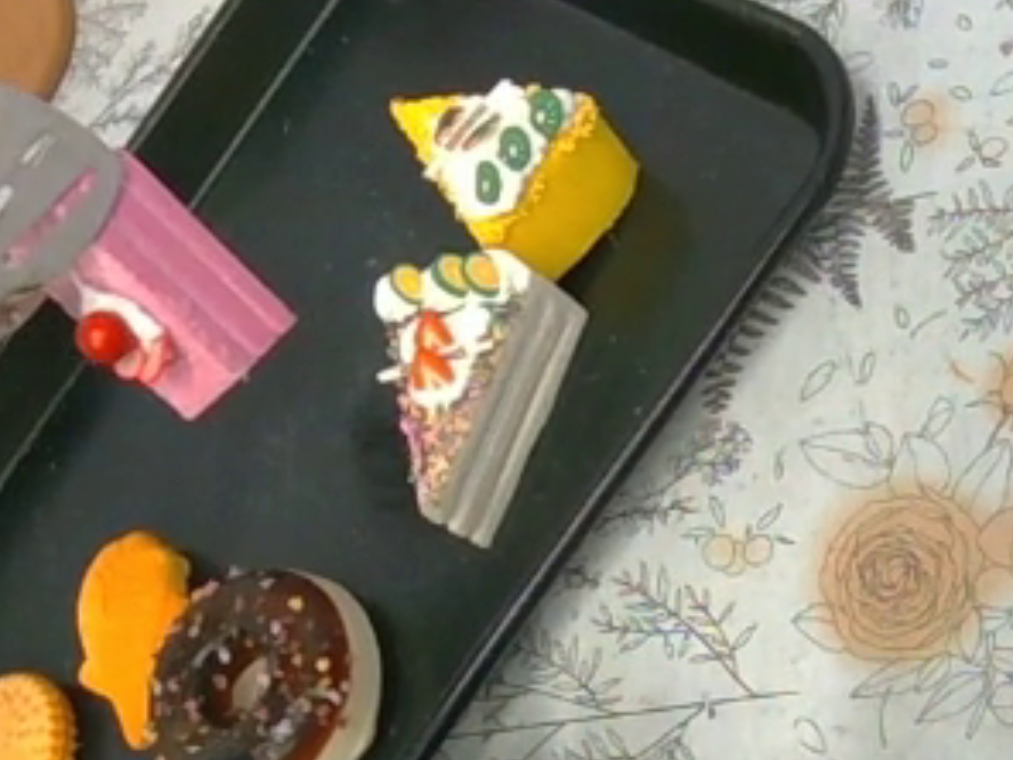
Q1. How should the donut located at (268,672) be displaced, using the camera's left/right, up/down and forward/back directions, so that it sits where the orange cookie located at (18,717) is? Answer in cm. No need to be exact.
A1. 10 cm to the left, 2 cm down, 6 cm forward

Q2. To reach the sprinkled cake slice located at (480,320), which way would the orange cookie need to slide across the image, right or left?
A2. Right

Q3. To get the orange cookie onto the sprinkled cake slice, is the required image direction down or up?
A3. Up

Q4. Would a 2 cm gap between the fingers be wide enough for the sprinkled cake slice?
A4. No

